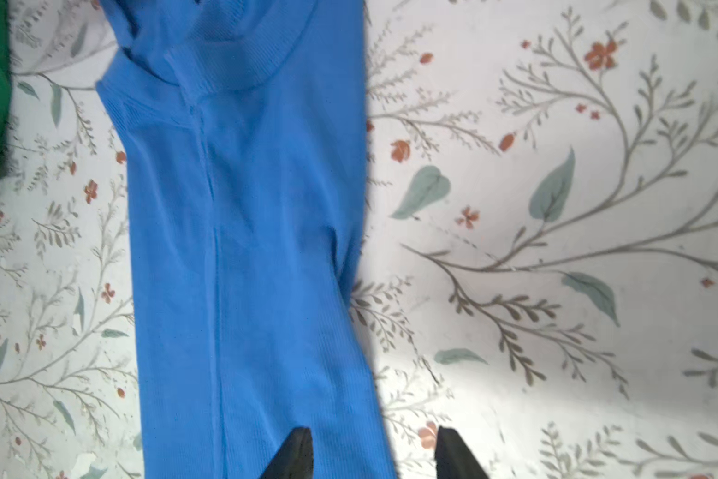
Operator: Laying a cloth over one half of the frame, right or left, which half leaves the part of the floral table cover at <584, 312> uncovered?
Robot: left
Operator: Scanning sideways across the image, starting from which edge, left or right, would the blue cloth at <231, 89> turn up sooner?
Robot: left
